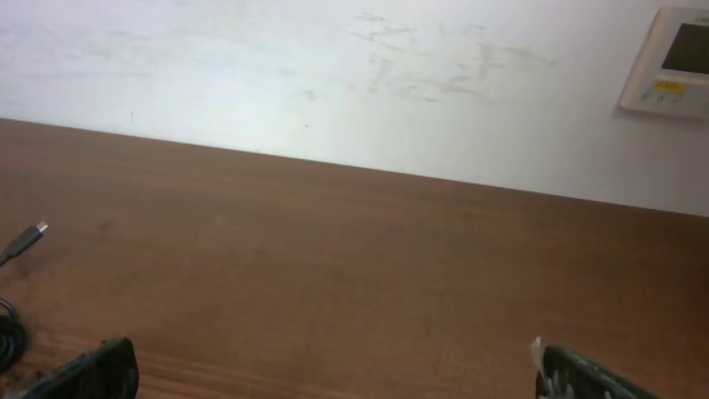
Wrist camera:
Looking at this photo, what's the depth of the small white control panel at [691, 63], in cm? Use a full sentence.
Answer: From the lens, the small white control panel at [691, 63] is about 53.7 centimeters away.
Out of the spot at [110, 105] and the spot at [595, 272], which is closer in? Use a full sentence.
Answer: Of the spot at [110, 105] and the spot at [595, 272], the camera is closer to the spot at [595, 272].
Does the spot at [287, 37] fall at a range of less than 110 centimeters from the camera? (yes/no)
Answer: Yes
